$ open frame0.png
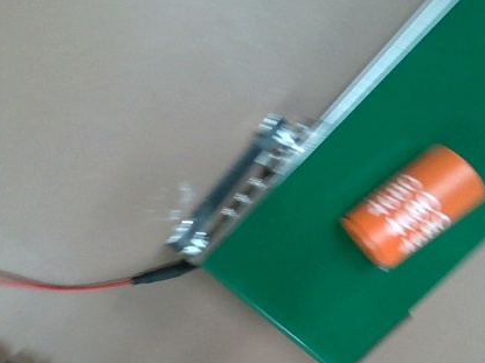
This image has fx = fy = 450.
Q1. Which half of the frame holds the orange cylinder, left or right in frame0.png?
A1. right

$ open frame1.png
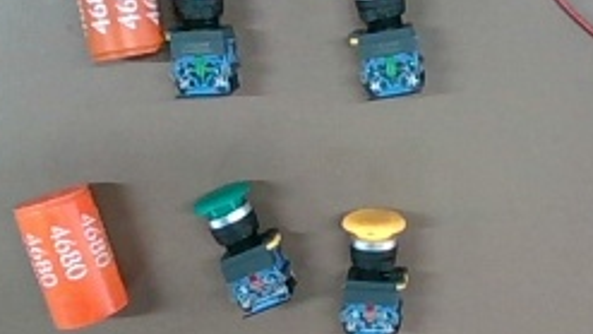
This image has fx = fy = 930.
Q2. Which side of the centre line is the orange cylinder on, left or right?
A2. left

